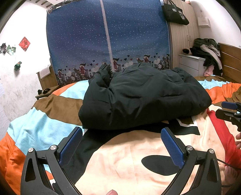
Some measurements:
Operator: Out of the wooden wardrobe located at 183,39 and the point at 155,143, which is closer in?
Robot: the point at 155,143
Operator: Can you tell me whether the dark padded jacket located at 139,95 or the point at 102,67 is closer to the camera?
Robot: the dark padded jacket located at 139,95
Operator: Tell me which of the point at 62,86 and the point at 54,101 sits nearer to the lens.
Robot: the point at 54,101
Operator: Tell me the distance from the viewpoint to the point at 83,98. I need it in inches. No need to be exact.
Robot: 17 in
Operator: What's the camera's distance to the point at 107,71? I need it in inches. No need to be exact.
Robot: 15 in
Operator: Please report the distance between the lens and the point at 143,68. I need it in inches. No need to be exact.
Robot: 13 in
